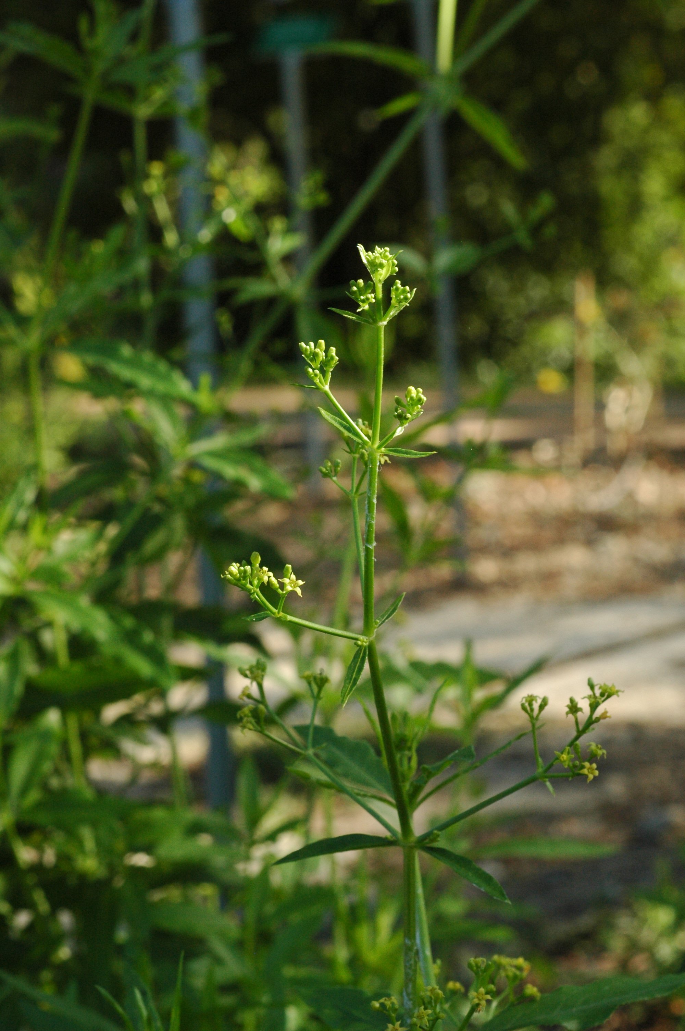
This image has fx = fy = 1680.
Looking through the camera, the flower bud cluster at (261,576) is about 54 centimetres away.
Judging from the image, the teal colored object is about 10 centimetres long.
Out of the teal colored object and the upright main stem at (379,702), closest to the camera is the upright main stem.
